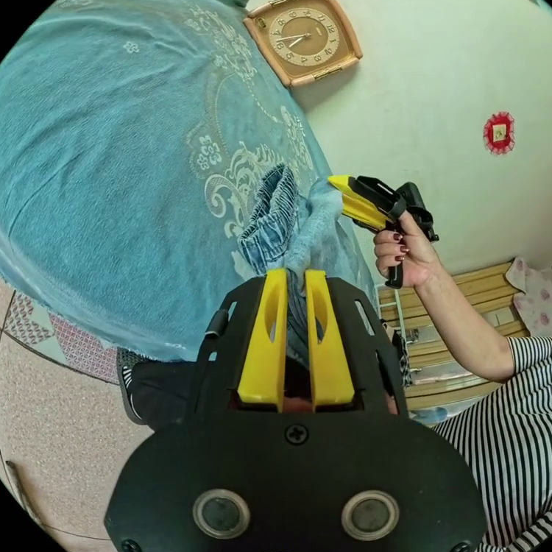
Ranking pixel [219, 235] and pixel [281, 97] by distance from the camera, which comes out farther? pixel [281, 97]
From the camera, how far is pixel [430, 344]? 184.8 centimeters
From this vantage point, how far off is pixel [158, 286]? 19.3 centimeters
distance camera pixel [435, 402] 158.2 centimeters
Work out how far pixel [205, 193] is from the camera's viewpoint. 26.8 centimeters
What's the depth to pixel [186, 310]? 22.4 centimeters
